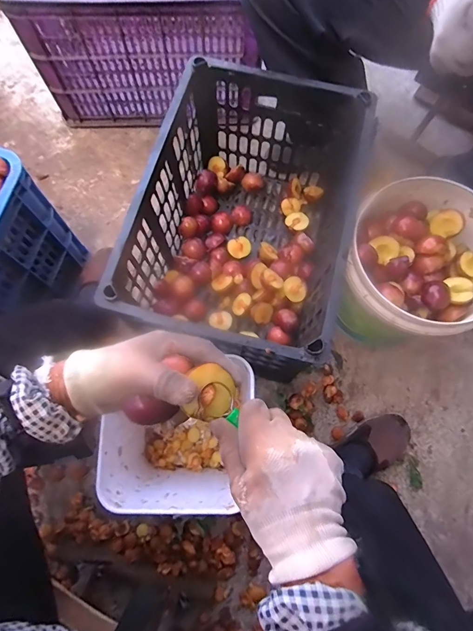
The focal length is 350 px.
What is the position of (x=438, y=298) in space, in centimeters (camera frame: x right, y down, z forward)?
(32.6, -2.7, 56.9)

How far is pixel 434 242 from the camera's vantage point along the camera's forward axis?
594 millimetres

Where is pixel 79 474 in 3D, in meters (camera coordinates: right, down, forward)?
(-0.313, 0.316, 0.699)

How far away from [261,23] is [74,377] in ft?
2.547

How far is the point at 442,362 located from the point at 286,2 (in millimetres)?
770

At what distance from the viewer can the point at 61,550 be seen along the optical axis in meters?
0.649

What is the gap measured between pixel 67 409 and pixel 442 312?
580mm

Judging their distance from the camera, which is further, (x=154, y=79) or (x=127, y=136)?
(x=127, y=136)

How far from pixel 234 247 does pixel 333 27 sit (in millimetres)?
430

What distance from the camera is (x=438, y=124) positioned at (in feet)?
3.139

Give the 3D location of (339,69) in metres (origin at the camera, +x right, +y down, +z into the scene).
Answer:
(0.213, -0.509, 0.729)

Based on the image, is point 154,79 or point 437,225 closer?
point 437,225

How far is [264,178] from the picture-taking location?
867mm

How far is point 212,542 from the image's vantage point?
0.665 m

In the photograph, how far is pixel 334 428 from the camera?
2.401 ft

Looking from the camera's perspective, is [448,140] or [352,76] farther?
[448,140]

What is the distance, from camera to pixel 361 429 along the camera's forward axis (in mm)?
704

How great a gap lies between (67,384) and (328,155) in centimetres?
68.2

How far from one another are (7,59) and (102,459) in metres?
1.123

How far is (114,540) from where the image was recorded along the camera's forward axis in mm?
665

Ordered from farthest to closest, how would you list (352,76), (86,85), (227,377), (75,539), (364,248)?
(86,85) → (352,76) → (75,539) → (364,248) → (227,377)

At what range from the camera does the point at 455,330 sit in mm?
542

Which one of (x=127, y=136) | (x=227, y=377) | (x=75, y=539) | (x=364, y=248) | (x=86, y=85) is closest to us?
(x=227, y=377)
